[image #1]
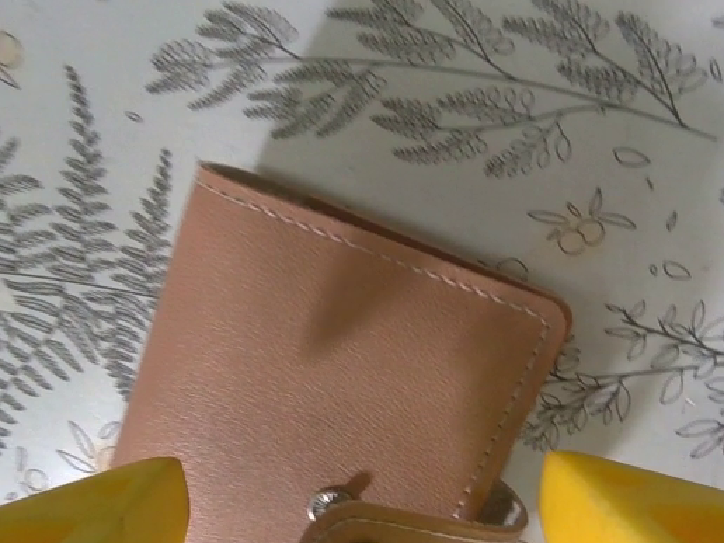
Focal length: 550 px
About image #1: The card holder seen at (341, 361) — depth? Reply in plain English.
Approximately 3.8 in.
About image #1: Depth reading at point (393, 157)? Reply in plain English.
Maybe 4.4 in.
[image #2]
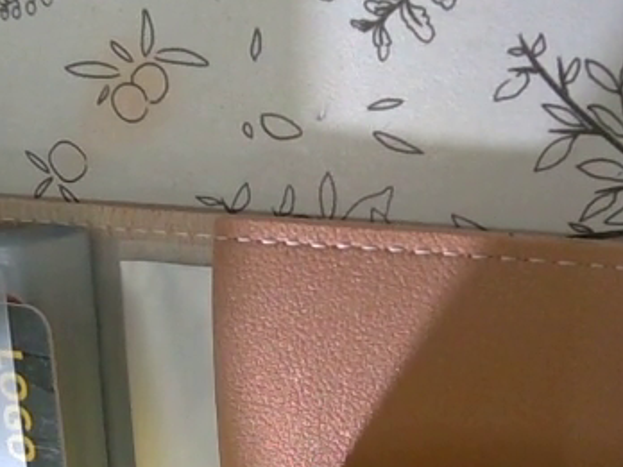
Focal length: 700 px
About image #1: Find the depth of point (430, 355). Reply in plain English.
3.7 in, roughly.
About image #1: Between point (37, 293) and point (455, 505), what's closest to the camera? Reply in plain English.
Point (455, 505) sits closer.
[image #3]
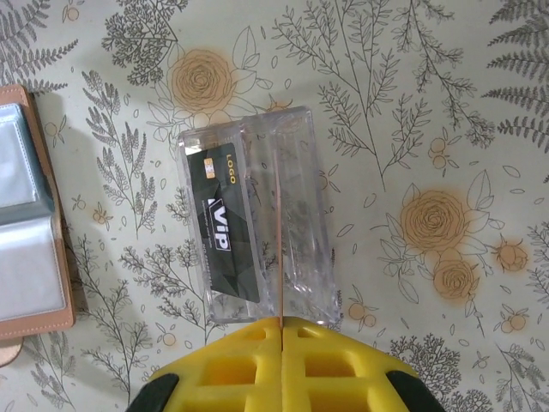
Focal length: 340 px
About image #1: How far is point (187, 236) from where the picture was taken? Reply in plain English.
About 4.0 in from the camera.
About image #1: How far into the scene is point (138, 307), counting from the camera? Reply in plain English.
Depth: 5.0 in.
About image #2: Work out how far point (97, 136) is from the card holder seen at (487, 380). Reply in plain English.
2.3 in
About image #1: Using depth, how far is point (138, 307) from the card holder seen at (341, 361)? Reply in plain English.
Approximately 2.2 in.
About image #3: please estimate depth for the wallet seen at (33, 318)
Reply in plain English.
It's 8.5 in away.
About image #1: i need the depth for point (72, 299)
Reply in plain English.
Around 5.1 in.
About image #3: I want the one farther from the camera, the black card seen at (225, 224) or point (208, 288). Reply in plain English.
It's point (208, 288).
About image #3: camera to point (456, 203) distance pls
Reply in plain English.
Estimated at 8.4 in.
